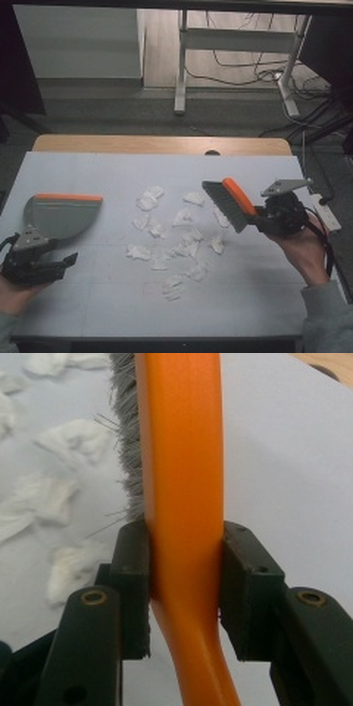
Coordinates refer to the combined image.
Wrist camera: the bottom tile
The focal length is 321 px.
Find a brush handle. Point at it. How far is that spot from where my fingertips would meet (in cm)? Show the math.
Where the fingertips would meet: pixel (179, 547), depth ≈ 11.2 cm
Brush handle: pixel (184, 499), depth ≈ 8.9 cm
Forward = object depth − fingertip depth = 8.9 − 11.2 = -2.3 cm
Right of the fingertips ≈ 0.0 cm
Down from the fingertips ≈ -1.5 cm
Straight-line distance = √(forward² + right² + down²) = √((-2.3)² + 0.0² + (-1.5)²) = 2.7 cm
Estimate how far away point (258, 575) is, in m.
0.074
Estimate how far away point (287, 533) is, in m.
0.230
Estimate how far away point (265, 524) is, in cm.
23.2
